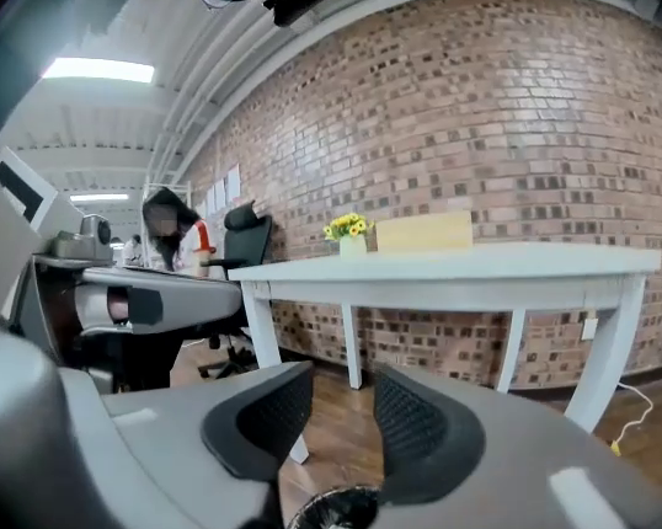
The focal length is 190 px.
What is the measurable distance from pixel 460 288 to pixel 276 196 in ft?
3.880

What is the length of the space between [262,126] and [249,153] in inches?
8.99

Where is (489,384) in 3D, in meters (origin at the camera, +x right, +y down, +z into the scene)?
(0.664, 0.510, 0.543)

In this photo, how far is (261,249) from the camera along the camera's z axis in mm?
1069

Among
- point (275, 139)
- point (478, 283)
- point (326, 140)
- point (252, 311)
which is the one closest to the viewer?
point (478, 283)

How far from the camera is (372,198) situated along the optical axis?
0.805m

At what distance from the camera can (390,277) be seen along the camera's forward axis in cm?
20.4

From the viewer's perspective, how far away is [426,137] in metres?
0.629

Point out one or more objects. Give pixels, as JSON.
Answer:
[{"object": "white cable", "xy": [631, 423]}]

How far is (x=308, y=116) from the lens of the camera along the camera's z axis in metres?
0.943

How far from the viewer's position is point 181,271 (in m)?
0.802

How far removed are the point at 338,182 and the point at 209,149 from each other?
5.975 feet

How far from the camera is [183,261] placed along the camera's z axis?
0.802m

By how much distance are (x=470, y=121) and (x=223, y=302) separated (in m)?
0.941

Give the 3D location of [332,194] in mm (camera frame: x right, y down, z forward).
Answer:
(6, -351, 916)

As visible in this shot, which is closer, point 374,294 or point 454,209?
point 374,294

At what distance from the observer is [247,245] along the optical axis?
1.140 meters

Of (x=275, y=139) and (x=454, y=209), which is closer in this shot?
(x=454, y=209)
